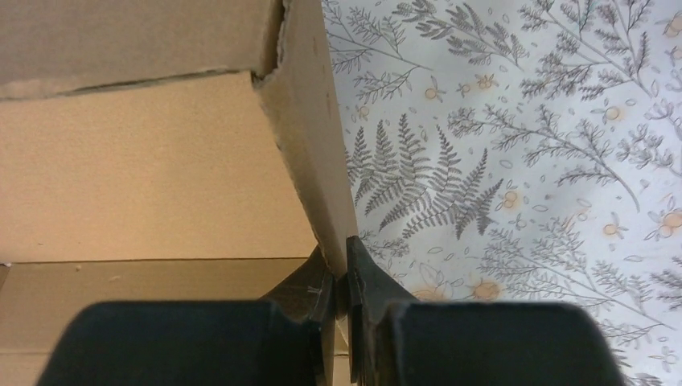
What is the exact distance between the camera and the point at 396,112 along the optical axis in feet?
0.95

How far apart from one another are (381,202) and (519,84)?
143mm

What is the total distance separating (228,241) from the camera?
21.2 cm

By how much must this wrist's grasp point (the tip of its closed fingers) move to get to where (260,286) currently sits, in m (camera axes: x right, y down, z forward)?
(-0.053, 0.039, 0.073)

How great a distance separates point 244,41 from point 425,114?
24.1 cm

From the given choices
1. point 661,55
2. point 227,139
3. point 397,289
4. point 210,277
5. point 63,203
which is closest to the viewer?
point 397,289

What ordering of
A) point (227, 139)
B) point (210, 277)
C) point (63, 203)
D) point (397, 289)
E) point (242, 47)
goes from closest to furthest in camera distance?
point (242, 47), point (397, 289), point (227, 139), point (63, 203), point (210, 277)

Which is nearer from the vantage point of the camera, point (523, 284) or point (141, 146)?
point (141, 146)

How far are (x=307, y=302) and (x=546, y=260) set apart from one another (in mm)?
272

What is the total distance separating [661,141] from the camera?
0.836 ft

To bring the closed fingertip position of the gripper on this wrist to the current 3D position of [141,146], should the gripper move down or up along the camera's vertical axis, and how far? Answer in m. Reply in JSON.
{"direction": "up", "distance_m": 0.040}

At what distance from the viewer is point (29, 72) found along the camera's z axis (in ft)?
0.23

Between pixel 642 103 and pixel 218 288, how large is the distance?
0.33 meters

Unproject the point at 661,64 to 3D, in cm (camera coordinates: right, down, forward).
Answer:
(22.8, -9.5, 24.8)

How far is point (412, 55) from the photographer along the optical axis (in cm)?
28.2

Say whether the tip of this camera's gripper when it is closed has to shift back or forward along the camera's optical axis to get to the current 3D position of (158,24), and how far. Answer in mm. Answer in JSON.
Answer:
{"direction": "back", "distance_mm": 79}

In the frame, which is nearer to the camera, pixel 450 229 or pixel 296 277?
pixel 296 277

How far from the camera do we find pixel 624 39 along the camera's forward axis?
0.25 m

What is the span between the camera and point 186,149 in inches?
5.88

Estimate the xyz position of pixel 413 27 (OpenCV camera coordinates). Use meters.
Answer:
(0.056, -0.136, 0.278)

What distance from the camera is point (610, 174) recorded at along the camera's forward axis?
26.5 cm

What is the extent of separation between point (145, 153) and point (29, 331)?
181 millimetres

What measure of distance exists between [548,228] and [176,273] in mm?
282

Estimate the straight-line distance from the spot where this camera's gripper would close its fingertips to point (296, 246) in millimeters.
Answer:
72

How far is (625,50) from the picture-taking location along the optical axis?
251 mm

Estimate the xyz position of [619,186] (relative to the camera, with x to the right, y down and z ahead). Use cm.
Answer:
(21.2, -0.8, 26.5)
